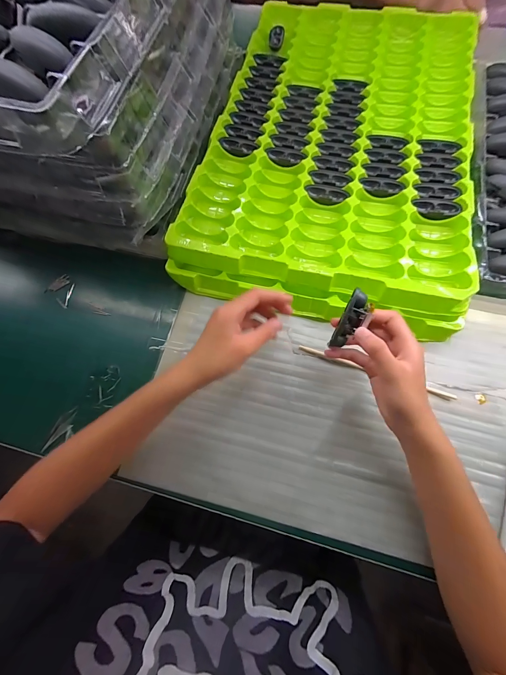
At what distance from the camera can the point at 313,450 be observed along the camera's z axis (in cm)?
32.9

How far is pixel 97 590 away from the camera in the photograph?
0.273 metres

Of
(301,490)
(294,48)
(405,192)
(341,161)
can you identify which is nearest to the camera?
(301,490)

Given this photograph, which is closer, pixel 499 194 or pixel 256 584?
pixel 256 584

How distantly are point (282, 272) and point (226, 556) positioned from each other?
14.96 inches

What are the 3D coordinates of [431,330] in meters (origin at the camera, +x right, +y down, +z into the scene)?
(0.221, -0.009, 0.348)

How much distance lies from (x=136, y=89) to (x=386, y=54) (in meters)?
0.469

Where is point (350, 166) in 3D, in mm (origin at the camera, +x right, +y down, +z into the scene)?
(151, -265, 433)

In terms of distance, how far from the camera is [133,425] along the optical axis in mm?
288

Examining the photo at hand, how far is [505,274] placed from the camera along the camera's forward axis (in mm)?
361

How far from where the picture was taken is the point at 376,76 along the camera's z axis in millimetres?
477

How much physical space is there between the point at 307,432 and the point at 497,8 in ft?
2.951

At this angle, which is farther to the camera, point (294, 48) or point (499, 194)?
point (294, 48)

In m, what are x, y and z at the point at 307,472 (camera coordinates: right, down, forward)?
(0.061, 0.153, 0.322)

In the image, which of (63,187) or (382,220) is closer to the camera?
(63,187)

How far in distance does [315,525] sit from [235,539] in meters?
0.143

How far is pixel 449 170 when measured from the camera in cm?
41.0

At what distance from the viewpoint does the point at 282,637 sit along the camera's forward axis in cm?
29.1

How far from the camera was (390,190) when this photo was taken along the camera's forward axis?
0.408 m

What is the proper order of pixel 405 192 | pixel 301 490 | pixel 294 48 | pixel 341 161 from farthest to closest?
pixel 294 48, pixel 341 161, pixel 405 192, pixel 301 490

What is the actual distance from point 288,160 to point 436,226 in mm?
241

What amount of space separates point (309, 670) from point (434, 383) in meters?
0.311

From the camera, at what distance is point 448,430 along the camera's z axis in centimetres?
33.0
